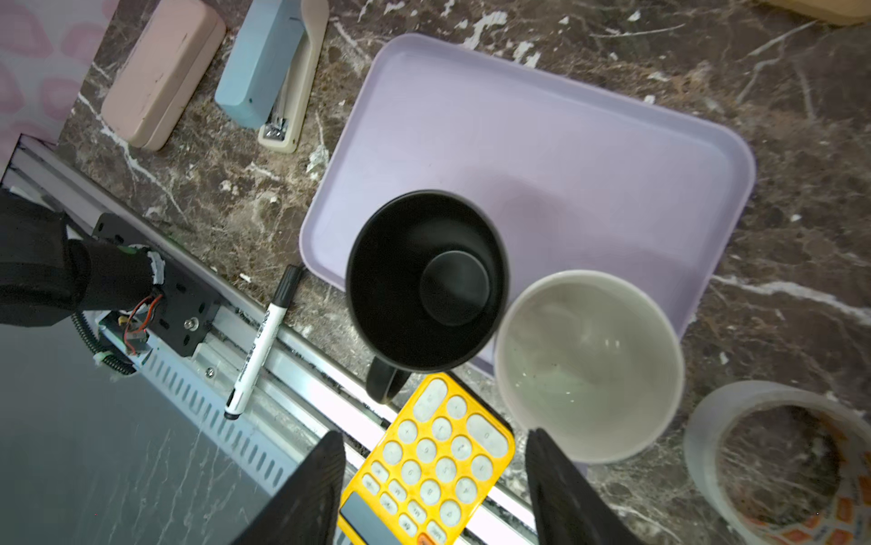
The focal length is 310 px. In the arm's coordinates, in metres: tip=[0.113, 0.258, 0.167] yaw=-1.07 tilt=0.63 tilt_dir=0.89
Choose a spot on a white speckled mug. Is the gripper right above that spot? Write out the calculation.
White speckled mug: at (588, 362)
Going straight down, the gripper lands at: (480, 361)
Offset right in the image ≈ 0.077 m
Offset up in the image ≈ 0.003 m
Image right, in the arm's axes = (cos(yaw), sin(yaw)) = (cos(-1.07), sin(-1.07)) = (0.480, -0.877)
Image up, in the arm's axes = (-sin(yaw), cos(yaw)) = (0.877, 0.480)
Move = offset right × image right + offset up × image up = 0.077 × (0.480, -0.877) + 0.003 × (0.877, 0.480) = (0.040, -0.066) m
New position = tip + move = (0.113, 0.258) + (0.040, -0.066) = (0.153, 0.192) m
Length of the move = √(0.040² + (-0.066)²) = 0.077 m
Lined up (within 0.02 m)? 0.077 ≥ 0.02, so no
